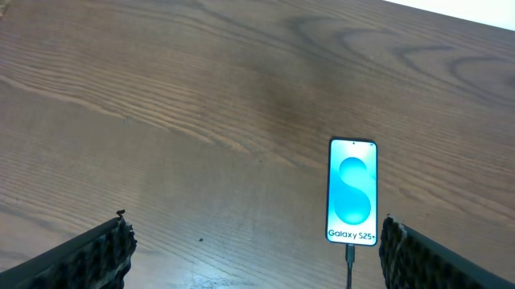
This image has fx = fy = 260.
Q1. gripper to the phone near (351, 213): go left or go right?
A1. right

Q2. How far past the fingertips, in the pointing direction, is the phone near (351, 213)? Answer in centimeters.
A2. 23.5

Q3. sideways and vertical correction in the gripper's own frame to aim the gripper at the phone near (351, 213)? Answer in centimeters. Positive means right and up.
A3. 13.8, -19.2

